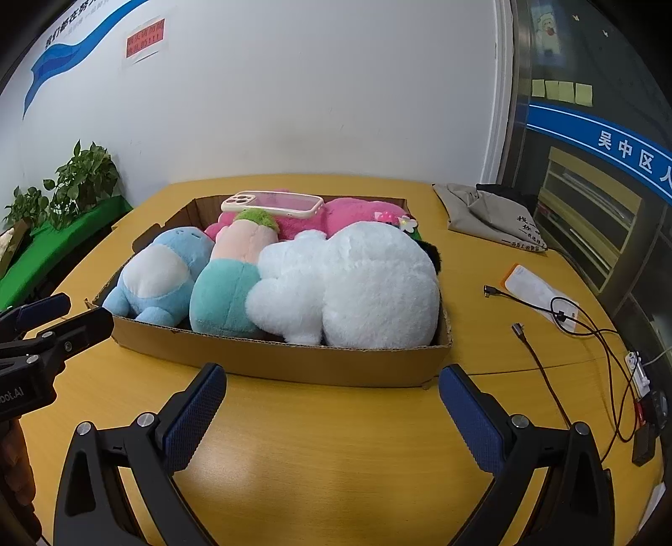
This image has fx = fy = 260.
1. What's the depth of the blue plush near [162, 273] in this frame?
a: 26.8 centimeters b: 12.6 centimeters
a
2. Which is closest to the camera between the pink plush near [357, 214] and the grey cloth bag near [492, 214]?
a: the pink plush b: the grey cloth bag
a
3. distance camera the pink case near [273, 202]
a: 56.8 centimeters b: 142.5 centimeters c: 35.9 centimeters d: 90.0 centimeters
c
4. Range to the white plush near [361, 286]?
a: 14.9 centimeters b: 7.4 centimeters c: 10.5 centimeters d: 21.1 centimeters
d
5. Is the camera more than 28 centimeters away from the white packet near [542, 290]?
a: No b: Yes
b
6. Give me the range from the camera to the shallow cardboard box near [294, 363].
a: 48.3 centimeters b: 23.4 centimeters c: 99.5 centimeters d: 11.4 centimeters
b
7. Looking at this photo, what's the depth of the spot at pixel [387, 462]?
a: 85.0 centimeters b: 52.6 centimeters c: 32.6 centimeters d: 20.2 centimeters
d
